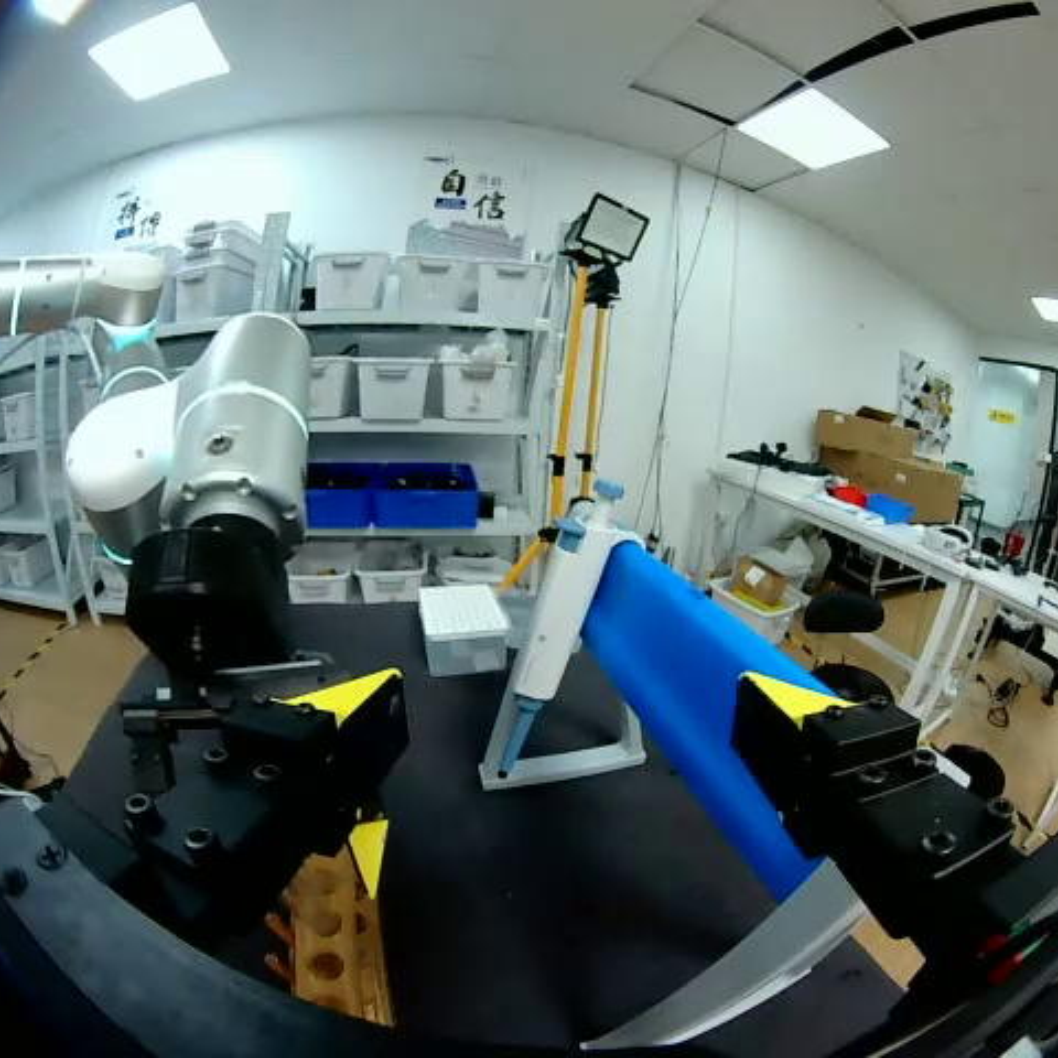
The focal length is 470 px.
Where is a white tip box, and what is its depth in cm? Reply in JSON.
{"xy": [459, 624], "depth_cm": 54.9}
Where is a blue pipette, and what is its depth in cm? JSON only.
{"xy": [563, 607], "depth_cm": 27.1}
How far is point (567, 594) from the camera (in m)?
0.269
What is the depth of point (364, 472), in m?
2.051
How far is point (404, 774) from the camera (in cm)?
37.7
